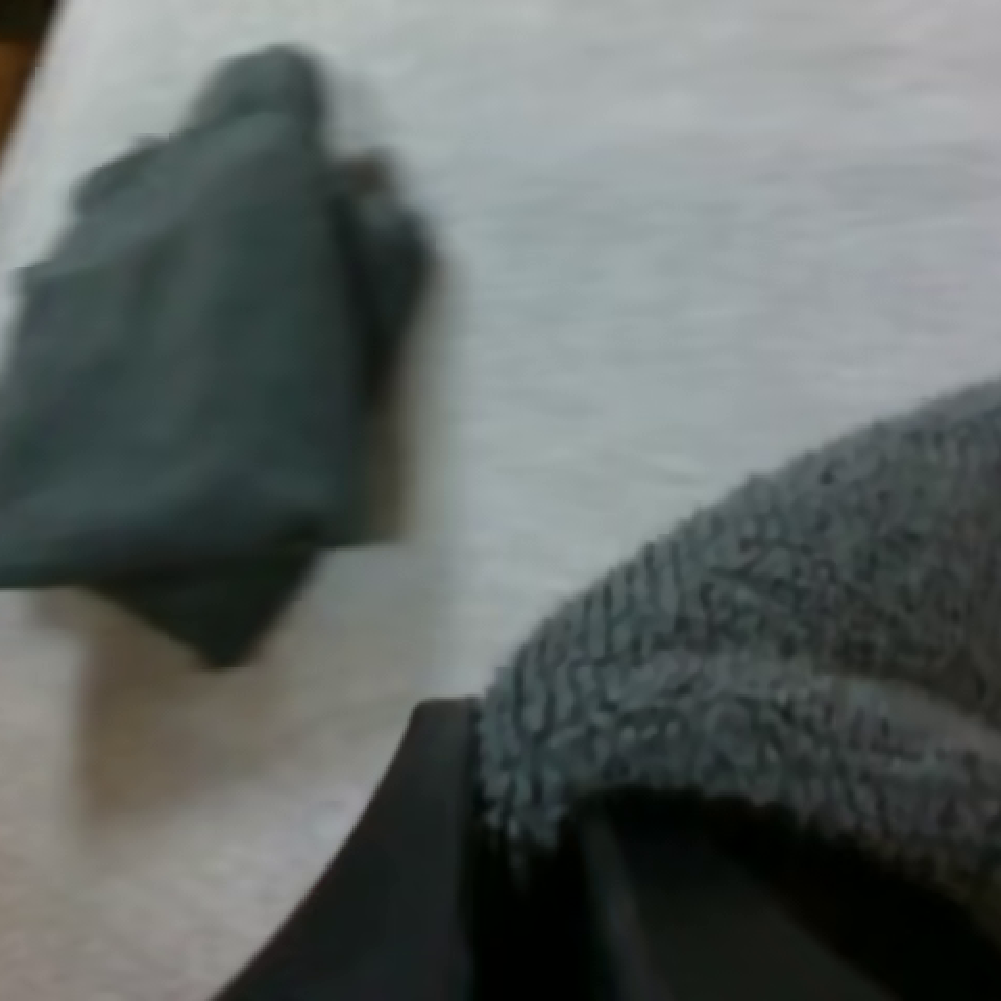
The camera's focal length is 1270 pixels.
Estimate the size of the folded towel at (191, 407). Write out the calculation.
Real size ≈ 16.7 cm
Endpoints: (125, 604), (309, 56)
Size in the image = √((309 − 125)² + (604 − 56)²) = 578 px
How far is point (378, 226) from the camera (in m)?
0.372
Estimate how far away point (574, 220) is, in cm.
34.1
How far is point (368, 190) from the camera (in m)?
0.391
